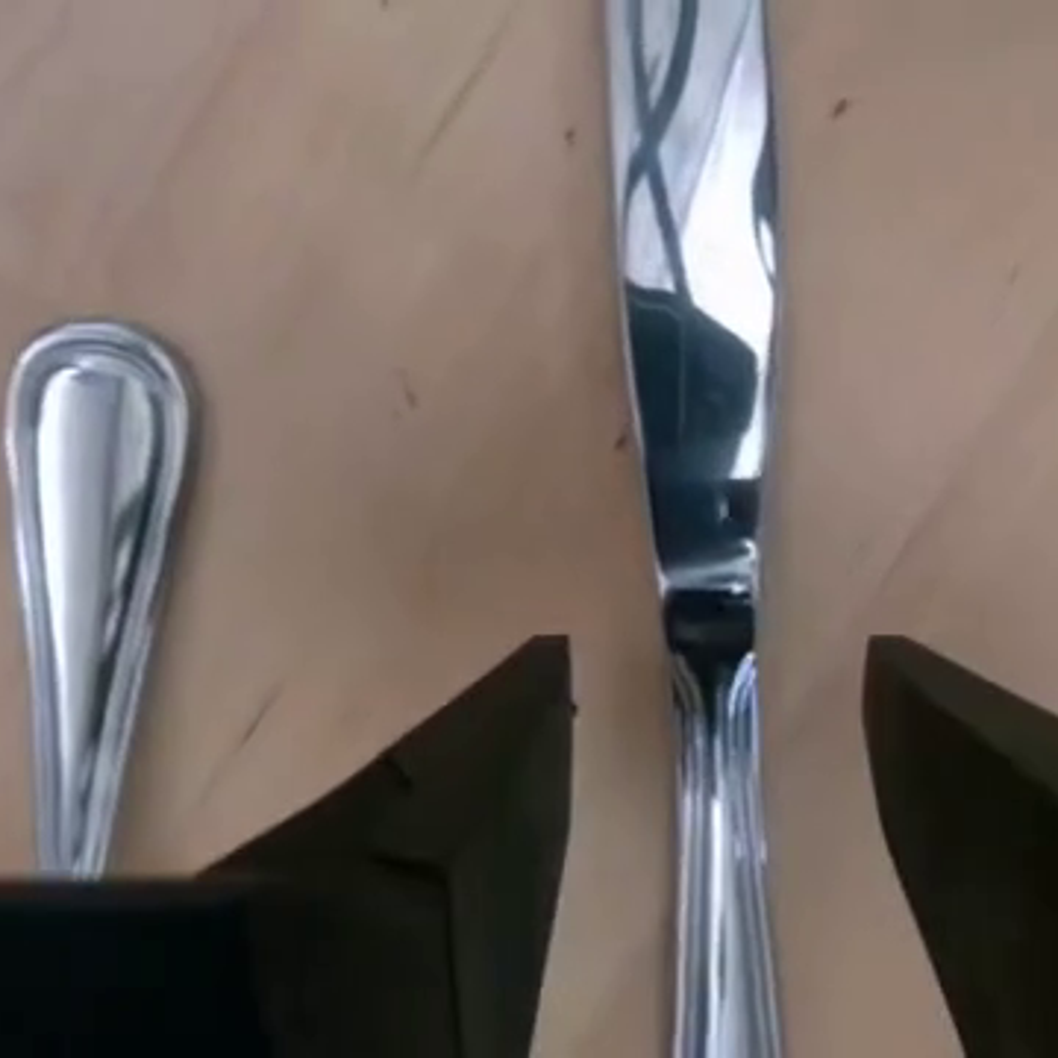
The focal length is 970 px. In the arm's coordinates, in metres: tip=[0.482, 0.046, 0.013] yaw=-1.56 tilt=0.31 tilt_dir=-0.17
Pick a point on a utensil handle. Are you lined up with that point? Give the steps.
Utensil handle: at (724, 974)
Where the gripper would land: (706, 674)
Error right in the image ≈ 0.004 m
Error up in the image ≈ -0.042 m
Image right, in the arm's axes = (cos(yaw), sin(yaw)) = (cos(-1.56), sin(-1.56)) = (0.011, -1.000)
Image up, in the arm's axes = (-sin(yaw), cos(yaw)) = (1.000, 0.011)
Move = error right × image right + error up × image up = 0.004 × (0.011, -1.000) + (-0.042) × (1.000, 0.011) = (-0.042, -0.004) m
Target = tip + move = (0.482, 0.046) + (-0.042, -0.004) = (0.440, 0.042) m
Distance to move = √((-0.042)² + (-0.004)²) = 0.042 m
Lined up (within 0.02 m)? 0.042 ≥ 0.02, so no
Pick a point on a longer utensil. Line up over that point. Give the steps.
Longer utensil: at (689, 77)
Where the gripper would land: (706, 674)
Error right in the image ≈ -0.003 m
Error up in the image ≈ 0.071 m
Image right, in the arm's axes = (cos(yaw), sin(yaw)) = (cos(-1.56), sin(-1.56)) = (0.011, -1.000)
Image up, in the arm's axes = (-sin(yaw), cos(yaw)) = (1.000, 0.011)
Move = error right × image right + error up × image up = -0.003 × (0.011, -1.000) + 0.071 × (1.000, 0.011) = (0.071, 0.004) m
Target = tip + move = (0.482, 0.046) + (0.071, 0.004) = (0.553, 0.050) m
Distance to move = √(0.071² + 0.004²) = 0.071 m
Lined up before the move (within 0.02 m)? 0.071 ≥ 0.02, so no
